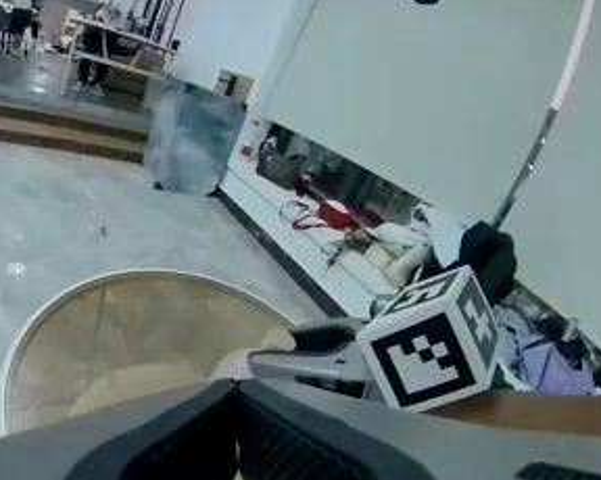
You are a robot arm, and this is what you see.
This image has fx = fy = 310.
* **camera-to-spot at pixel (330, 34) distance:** 2.0 m.
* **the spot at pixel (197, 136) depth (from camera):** 2.1 m.
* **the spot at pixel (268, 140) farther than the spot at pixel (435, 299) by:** 2.0 m.
